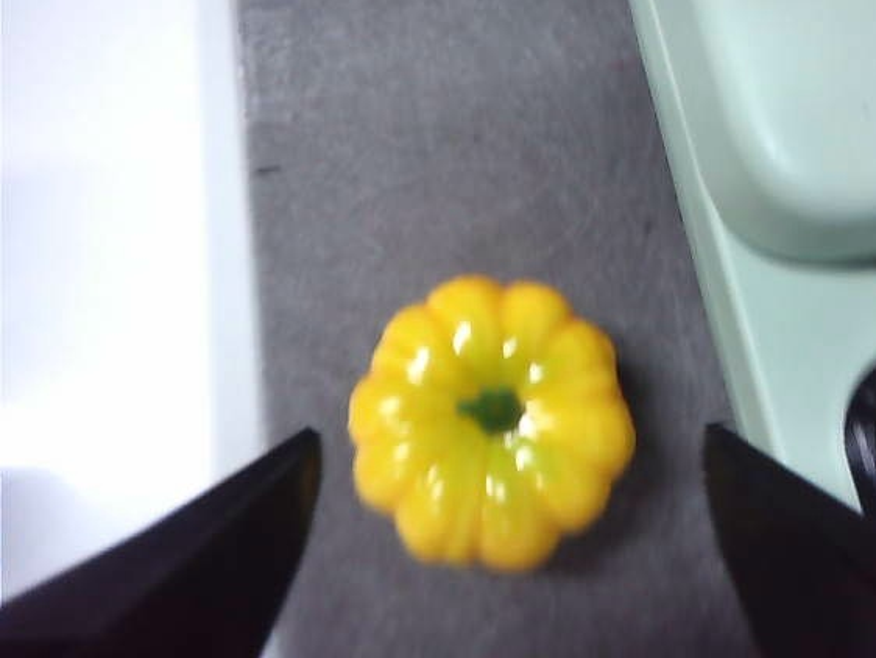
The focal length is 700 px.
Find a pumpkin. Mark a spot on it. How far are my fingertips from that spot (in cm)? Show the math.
Where the fingertips would meet: pixel (517, 450), depth: about 12.3 cm
Pumpkin: pixel (491, 415), depth: about 18.9 cm
Ahead = object depth - fingertip depth = 18.9 - 12.3 = 6.6 cm
Right of the fingertips: about -0.6 cm
Down from the fingertips: about 0.7 cm
Total distance = sqrt(ahead^2 + right^2 + down^2) = sqrt(6.6^2 + (-0.6)^2 + 0.7^2) = 6.7 cm
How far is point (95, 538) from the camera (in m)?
0.22
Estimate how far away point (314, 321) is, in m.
0.24
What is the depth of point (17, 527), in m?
0.22
